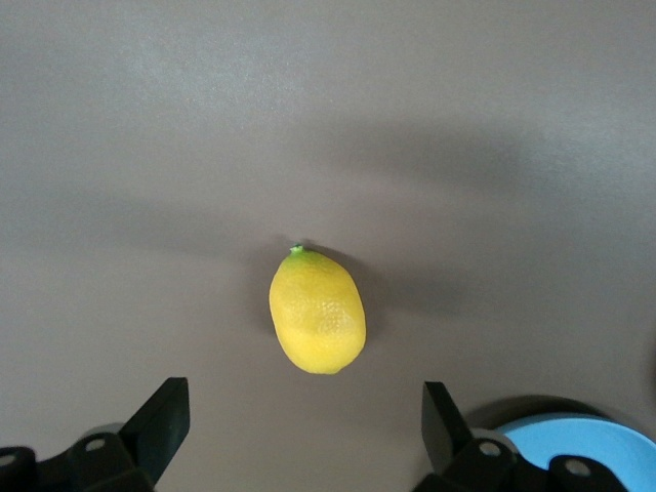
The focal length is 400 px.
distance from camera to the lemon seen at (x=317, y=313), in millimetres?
approx. 250 mm

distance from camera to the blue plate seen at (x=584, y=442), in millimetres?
approx. 334 mm

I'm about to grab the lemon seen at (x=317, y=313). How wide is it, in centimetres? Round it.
approx. 6 cm

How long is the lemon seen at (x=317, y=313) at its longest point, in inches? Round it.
approx. 4 in

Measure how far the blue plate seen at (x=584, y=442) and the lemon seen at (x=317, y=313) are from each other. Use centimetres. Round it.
approx. 27 cm

